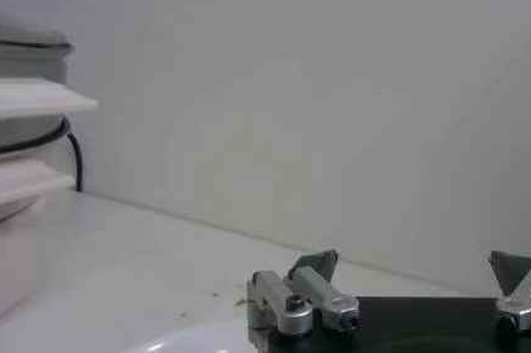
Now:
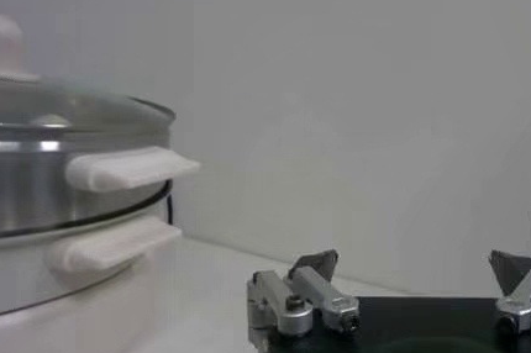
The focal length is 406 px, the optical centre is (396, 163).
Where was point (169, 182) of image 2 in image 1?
[65, 122]
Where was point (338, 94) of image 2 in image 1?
[275, 49]
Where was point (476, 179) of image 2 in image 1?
[414, 147]
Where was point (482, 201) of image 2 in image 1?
[419, 170]
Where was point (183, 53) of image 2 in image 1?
out of view
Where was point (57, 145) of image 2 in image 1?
out of view
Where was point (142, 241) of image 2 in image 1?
[17, 186]
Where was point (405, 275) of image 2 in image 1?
[338, 244]
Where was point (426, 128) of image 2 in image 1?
[366, 92]
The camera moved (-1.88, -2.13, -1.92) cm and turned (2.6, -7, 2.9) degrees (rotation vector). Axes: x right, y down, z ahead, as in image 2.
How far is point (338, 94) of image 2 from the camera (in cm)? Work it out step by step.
Same point in image 1: (275, 49)
Lens distortion: small
Without the rotation = (275, 49) rotated by (-2.6, 7, -2.9) degrees = (324, 76)
Disparity in y = 76 - 94 = -18 px
Pixels from centre = 76 - 163 = -87 px
Depth = (focal length * move down - pixels from centre * move ahead) / disparity = (406 * (-2.13) - (-87) * (-1.92)) / (-18) = (-864.78 - 167.04) / (-18) = -1031.82 / (-18) = 57.3 cm
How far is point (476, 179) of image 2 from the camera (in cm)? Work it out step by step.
Same point in image 1: (414, 147)
Lens distortion: small
Without the rotation = (414, 147) rotated by (-2.6, 7, -2.9) degrees = (464, 163)
Disparity in y = 163 - 179 = -16 px
Pixels from centre = 163 - 163 = 0 px
Depth = (focal length * move down - pixels from centre * move ahead) / disparity = (406 * (-2.13) - 0 * (-1.92)) / (-16) = (-864.78 - 0) / (-16) = -864.78 / (-16) = 54.0 cm
